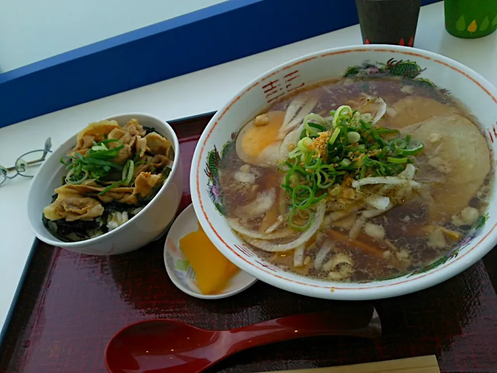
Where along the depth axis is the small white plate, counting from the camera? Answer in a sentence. From the lens, the small white plate is about 17.6 inches away.
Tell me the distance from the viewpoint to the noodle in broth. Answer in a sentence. The noodle in broth lies at roughly 15.4 inches from the camera.
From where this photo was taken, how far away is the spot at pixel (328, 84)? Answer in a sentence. Measured from the camera, the spot at pixel (328, 84) is 18.4 inches away.
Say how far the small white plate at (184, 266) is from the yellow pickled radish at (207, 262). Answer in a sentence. The yellow pickled radish at (207, 262) lies at a distance from the small white plate at (184, 266) of about 1.0 inches.
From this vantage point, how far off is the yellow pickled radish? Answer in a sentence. The distance from the camera to the yellow pickled radish is 16.9 inches.
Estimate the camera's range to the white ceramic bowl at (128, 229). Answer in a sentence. The camera sees the white ceramic bowl at (128, 229) at a depth of 16.9 inches.
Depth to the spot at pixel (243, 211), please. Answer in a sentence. From the lens, the spot at pixel (243, 211) is about 16.7 inches away.
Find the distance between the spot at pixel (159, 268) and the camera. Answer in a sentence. The spot at pixel (159, 268) lies at roughly 17.8 inches from the camera.
